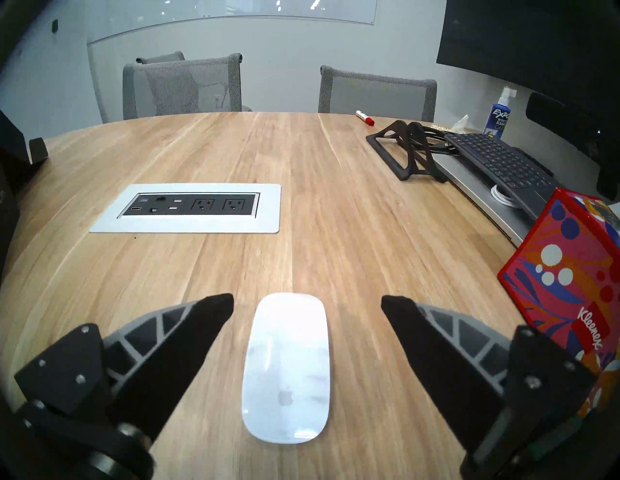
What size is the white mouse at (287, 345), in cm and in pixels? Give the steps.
True size ≈ 10.9 cm
Endpoints: (283, 443), (290, 292)
Apparent size = √((290 - 283)² + (443 - 292)²) = 151 px
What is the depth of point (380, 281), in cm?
23.2
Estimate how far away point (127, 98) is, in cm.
73.3
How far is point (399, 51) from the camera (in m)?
1.954
